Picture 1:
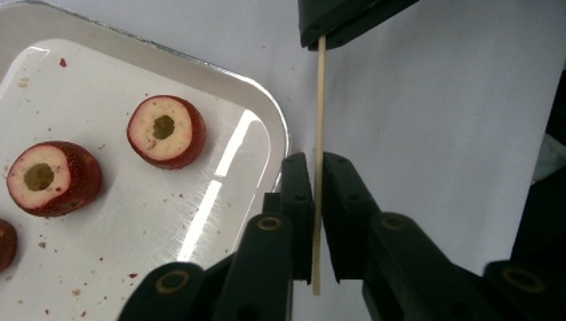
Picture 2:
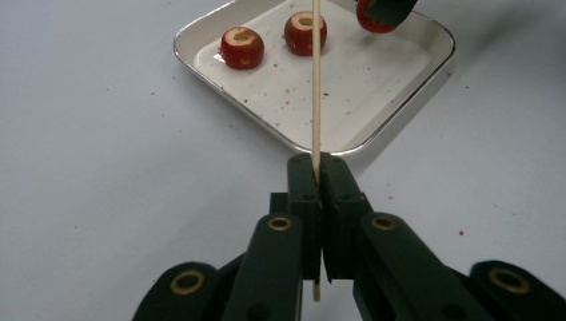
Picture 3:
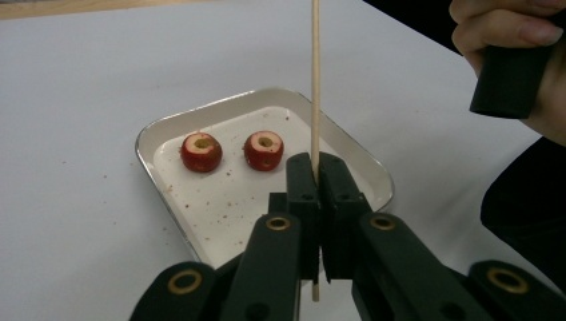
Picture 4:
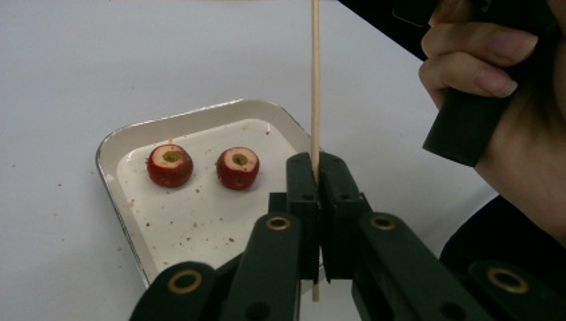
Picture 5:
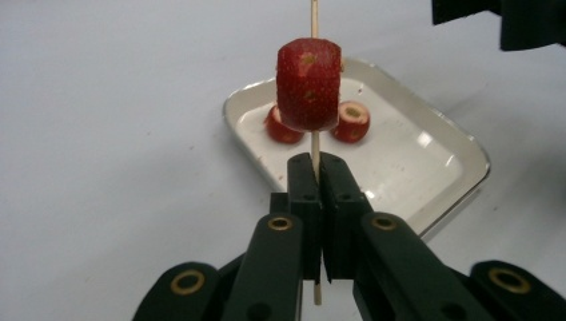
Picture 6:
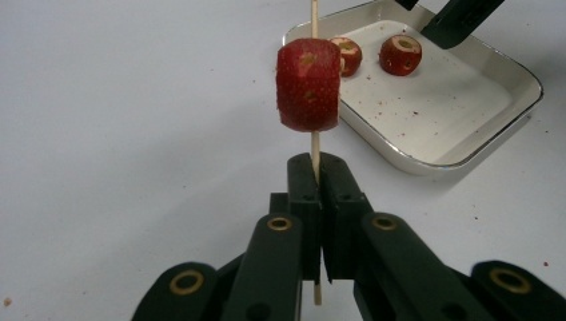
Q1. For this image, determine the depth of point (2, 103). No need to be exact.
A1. 0.17 meters

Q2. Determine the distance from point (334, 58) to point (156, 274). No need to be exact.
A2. 0.12 meters

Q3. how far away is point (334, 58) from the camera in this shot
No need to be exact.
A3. 0.08 meters

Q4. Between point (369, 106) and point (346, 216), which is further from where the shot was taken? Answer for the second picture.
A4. Point (369, 106)

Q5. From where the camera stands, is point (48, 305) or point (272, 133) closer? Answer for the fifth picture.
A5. Point (48, 305)

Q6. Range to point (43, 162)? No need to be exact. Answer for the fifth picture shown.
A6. 0.17 meters

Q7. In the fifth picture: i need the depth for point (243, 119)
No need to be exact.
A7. 0.22 meters

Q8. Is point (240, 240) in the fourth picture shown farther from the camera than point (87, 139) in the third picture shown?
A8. No

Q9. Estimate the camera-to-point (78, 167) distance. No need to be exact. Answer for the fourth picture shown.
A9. 0.19 meters

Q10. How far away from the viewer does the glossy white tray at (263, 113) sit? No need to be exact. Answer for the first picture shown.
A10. 0.13 meters

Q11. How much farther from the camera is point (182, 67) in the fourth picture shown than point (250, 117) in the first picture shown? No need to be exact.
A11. 0.16 meters

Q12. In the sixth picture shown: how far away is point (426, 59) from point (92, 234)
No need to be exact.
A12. 0.26 meters

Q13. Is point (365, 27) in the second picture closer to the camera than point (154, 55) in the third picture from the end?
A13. Yes

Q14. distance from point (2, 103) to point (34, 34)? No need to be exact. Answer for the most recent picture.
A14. 0.07 meters

